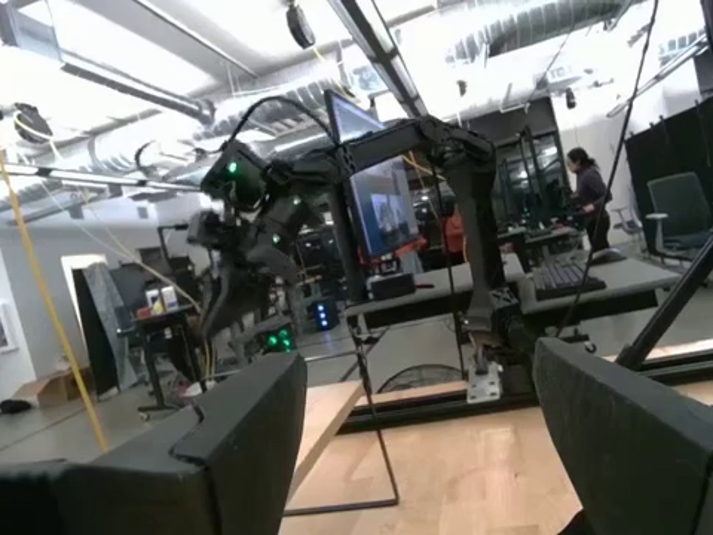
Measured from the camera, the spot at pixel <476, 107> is 5.20m away.
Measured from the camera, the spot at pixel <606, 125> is 4.98m away.
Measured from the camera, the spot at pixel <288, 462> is 0.09m away.
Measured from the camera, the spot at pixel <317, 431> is 0.41m away.
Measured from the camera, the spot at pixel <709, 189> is 3.50m away.
